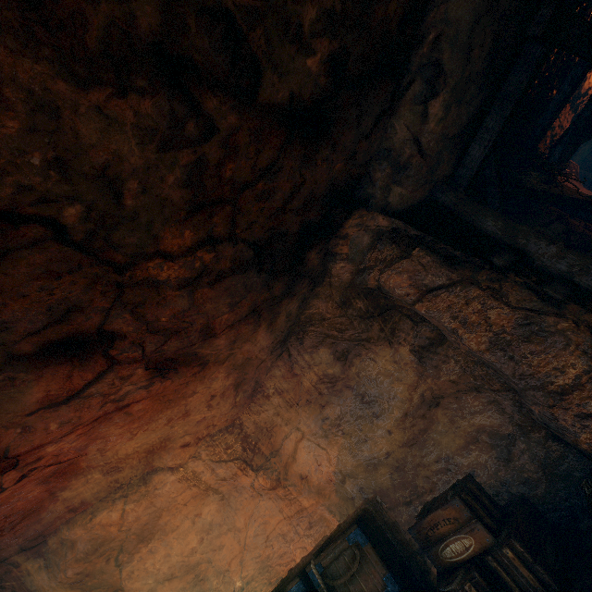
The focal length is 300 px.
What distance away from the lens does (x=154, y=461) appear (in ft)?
21.9

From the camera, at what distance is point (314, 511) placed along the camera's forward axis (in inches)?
295

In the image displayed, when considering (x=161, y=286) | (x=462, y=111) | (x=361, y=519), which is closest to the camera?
(x=161, y=286)

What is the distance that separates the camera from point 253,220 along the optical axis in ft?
11.9

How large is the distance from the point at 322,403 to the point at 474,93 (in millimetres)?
6872

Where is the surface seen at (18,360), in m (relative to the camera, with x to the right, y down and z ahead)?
(-2.89, 0.67, 3.08)

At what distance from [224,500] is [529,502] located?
21.9 ft

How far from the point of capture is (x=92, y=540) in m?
6.31

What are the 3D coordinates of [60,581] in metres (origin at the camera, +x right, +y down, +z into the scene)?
(-4.86, 5.89, 6.11)

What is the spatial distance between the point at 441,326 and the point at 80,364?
5056mm

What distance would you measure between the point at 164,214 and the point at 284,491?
7.16 meters

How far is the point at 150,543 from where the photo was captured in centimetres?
693

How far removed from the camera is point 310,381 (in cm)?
710

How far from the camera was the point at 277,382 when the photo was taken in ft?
23.4

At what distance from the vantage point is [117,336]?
3.56 meters

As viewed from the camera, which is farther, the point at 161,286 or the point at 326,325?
the point at 326,325

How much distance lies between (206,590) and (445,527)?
22.3 feet

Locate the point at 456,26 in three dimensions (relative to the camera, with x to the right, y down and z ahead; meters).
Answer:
(1.81, -3.04, 3.33)

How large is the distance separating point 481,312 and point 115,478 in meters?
7.71

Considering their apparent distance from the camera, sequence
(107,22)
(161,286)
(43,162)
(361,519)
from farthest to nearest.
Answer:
1. (361,519)
2. (161,286)
3. (43,162)
4. (107,22)

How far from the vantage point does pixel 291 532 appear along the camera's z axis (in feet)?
24.1

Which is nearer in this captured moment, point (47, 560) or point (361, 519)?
point (361, 519)

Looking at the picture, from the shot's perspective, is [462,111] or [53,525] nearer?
[462,111]
